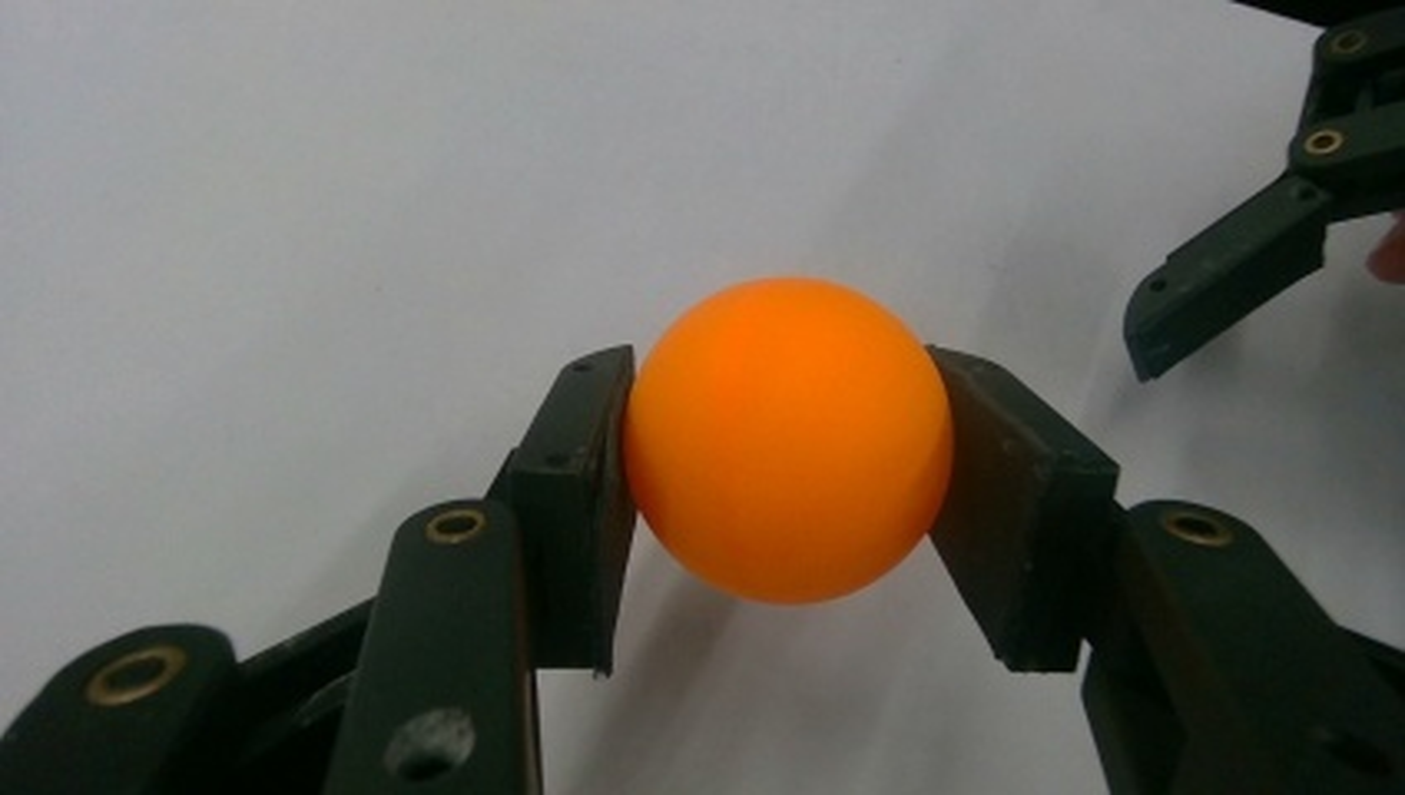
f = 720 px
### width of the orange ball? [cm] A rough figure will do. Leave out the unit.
4

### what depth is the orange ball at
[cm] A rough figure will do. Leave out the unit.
8

